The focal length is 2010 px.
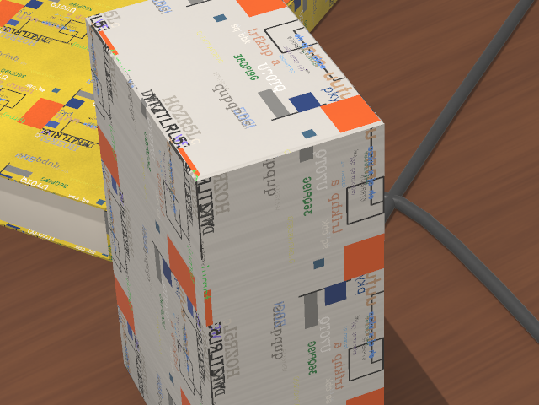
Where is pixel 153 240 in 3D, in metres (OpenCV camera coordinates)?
(-0.039, 0.013, 0.687)

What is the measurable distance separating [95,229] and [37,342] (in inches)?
2.28

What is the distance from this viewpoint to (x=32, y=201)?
2.765 feet

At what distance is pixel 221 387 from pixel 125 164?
8.4 cm

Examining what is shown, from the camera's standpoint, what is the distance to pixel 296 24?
2.221 ft

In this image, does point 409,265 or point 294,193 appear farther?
point 409,265

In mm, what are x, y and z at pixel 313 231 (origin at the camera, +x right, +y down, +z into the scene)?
(14, 9, 649)

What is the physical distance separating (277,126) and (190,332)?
8.4cm

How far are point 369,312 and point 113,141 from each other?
0.351ft

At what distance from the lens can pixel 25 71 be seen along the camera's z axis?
2.938 ft

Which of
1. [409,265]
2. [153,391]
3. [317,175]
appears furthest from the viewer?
[409,265]

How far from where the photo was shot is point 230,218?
0.631 m

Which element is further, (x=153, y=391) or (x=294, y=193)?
(x=153, y=391)

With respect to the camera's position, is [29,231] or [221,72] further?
[29,231]

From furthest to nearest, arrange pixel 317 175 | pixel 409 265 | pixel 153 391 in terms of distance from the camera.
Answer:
1. pixel 409 265
2. pixel 153 391
3. pixel 317 175

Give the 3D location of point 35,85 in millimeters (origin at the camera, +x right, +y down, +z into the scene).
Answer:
(-103, -51, 887)

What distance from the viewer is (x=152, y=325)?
0.725m

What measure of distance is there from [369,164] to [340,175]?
0.010 meters

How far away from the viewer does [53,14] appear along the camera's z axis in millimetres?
929

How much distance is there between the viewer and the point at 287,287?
2.164ft

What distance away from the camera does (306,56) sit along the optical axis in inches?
26.10

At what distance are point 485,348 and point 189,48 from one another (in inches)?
7.79

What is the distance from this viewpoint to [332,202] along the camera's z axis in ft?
2.117
